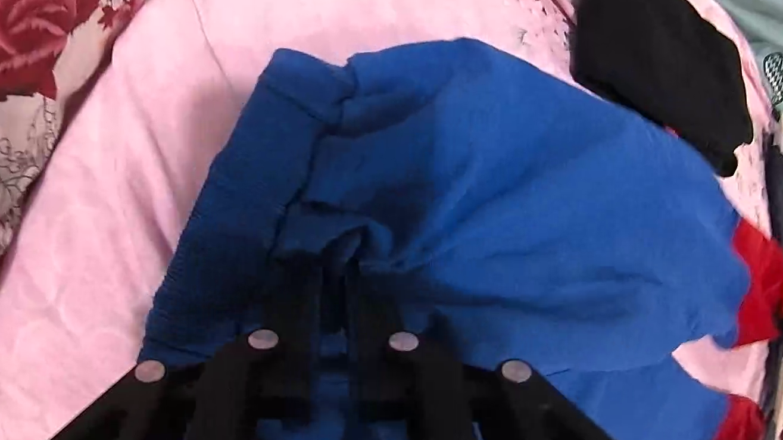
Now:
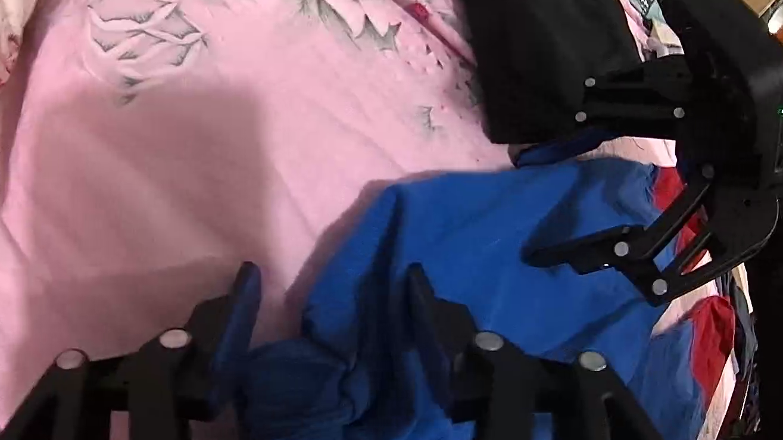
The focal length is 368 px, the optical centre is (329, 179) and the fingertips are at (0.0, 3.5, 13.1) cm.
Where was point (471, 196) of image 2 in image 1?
[539, 88]
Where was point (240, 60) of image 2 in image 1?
out of view
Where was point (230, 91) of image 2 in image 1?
out of view
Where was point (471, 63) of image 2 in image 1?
[573, 22]
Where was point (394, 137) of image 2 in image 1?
[489, 32]
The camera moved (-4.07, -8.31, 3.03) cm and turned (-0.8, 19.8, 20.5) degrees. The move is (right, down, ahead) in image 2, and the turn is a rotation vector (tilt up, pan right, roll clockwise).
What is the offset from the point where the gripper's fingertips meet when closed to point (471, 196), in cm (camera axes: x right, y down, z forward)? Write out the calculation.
Same point in image 1: (539, 88)
Lens distortion: too large to triangulate
Depth: about 15.8 cm
Right of the camera: about 6.5 cm
Down from the camera: about 0.8 cm
Offset = (right, down, depth) - fingertips = (6.5, 0.8, 15.8) - (0.0, 3.5, 13.1) = (6.5, -2.7, 2.7) cm
Between the fingers? no
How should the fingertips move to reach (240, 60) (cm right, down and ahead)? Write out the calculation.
Same point in image 1: out of view, so can't triangulate
Depth: about 15.1 cm
Right of the camera: about -3.9 cm
Down from the camera: about -5.2 cm
Offset = (right, down, depth) - fingertips = (-3.9, -5.2, 15.1) - (0.0, 3.5, 13.1) = (-3.9, -8.7, 2.0) cm
Between the fingers? no
